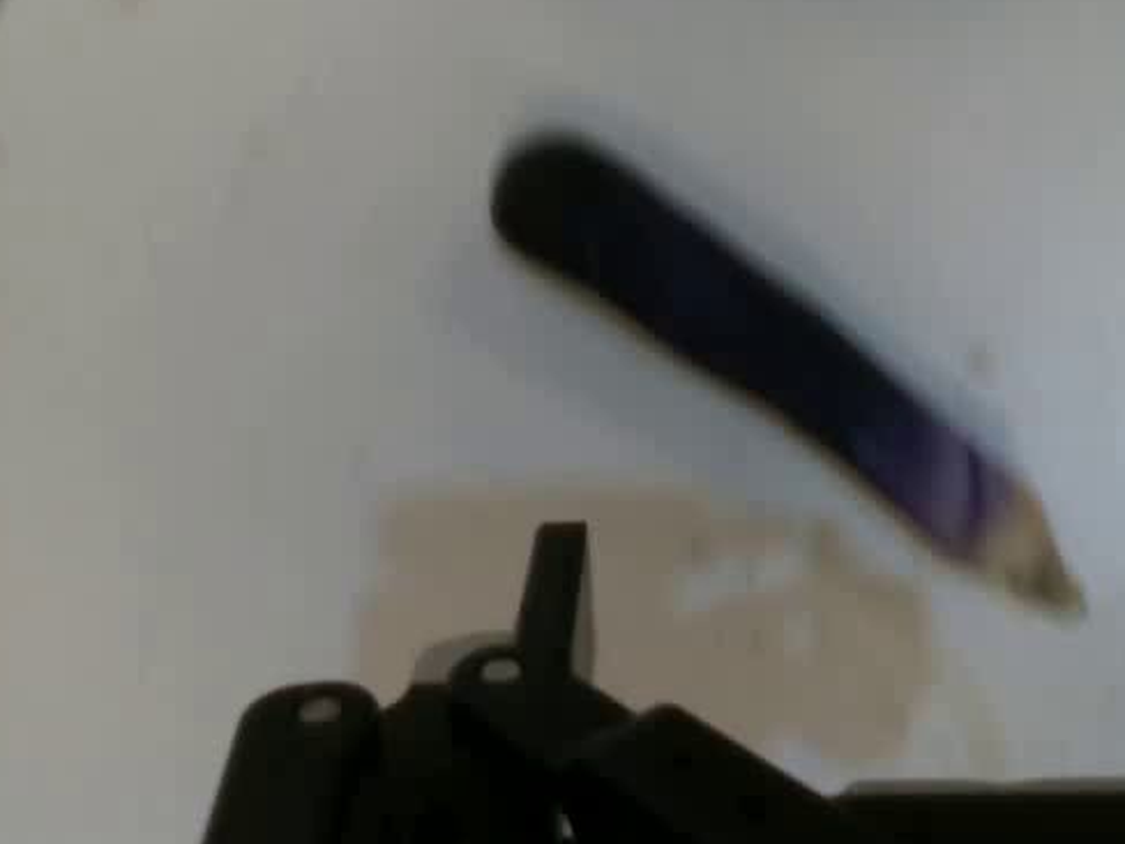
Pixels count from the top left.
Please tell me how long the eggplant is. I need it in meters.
0.20

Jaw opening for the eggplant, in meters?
0.03

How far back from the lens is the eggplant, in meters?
0.40

